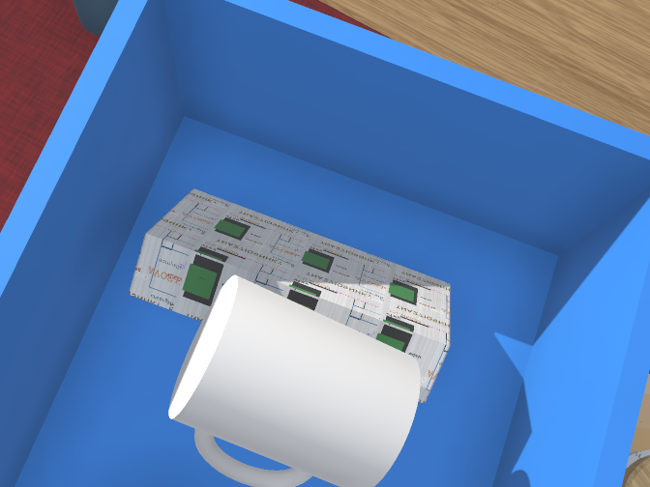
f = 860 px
Question: How far is the surface at x=581, y=426 away from the mug at x=293, y=391 in centimetres?
Answer: 14.6

Question: How far is the surface at x=444, y=315 away from the box at x=294, y=272 in centimetres?
Answer: 9.2

Question: How far is the surface at x=72, y=299 away from the surface at x=535, y=451 in centimetres?
Answer: 27.5

Question: How far is the surface at x=533, y=109 away from the surface at x=16, y=465 in centimetres?
Answer: 35.3

